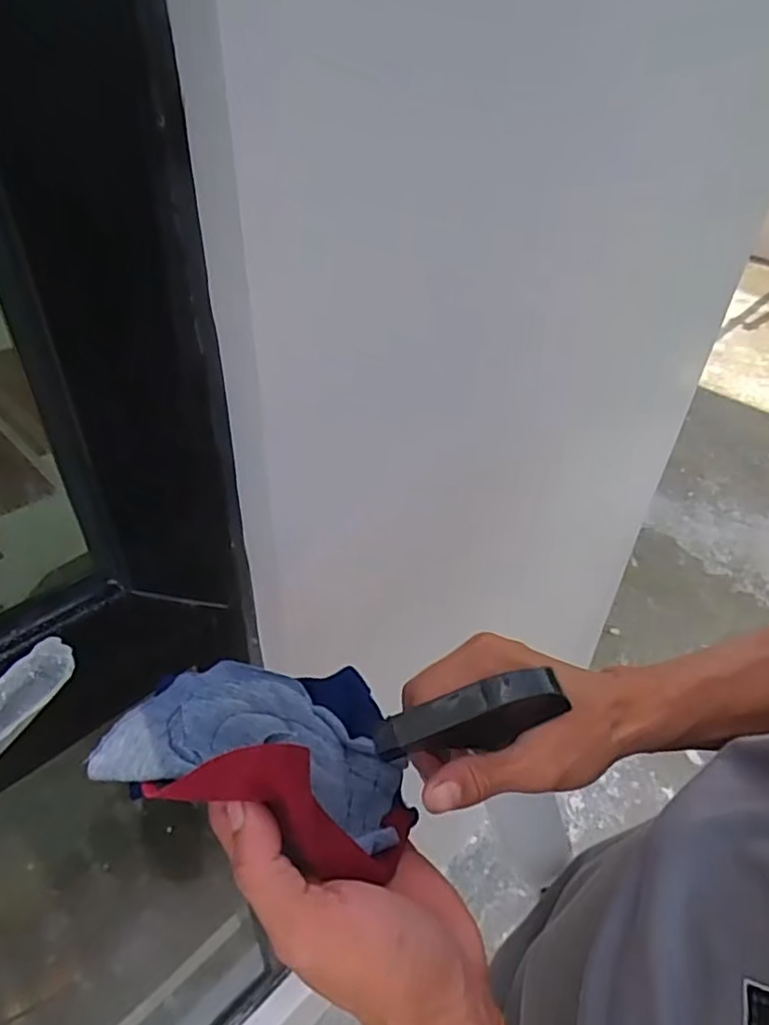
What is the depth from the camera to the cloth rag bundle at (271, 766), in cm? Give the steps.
Edge pixels: (102, 737), (396, 867)
Physical size parallel to the image plane ≈ 15.1 cm
Size in pixels = √((396 - 102)² + (867 - 737)²) = 321 px
Focal length ≈ 630 px
Distance = focal length × physical size / size in pixels = 630 × 15.1 / 321 = 29.6 cm
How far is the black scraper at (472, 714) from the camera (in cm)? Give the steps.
Edge pixels: (381, 758), (561, 687)
Physical size parallel to the image plane ≈ 9.0 cm
Size in pixels = √((561 - 381)² + (758 - 687)²) = 193 px
Distance = focal length × physical size / size in pixels = 630 × 9.0 / 193 = 29.4 cm
